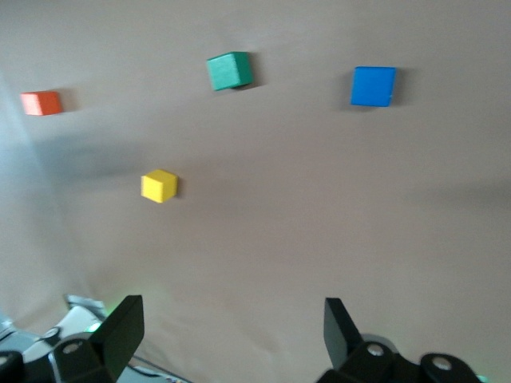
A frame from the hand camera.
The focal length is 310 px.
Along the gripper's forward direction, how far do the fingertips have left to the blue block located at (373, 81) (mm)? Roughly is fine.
266 mm

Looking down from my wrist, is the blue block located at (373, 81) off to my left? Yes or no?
no

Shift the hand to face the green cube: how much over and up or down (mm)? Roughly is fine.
left: 29 mm, up: 212 mm

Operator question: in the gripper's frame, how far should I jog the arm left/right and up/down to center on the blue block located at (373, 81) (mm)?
right: 167 mm, up: 178 mm

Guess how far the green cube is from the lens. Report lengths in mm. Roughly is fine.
475 mm

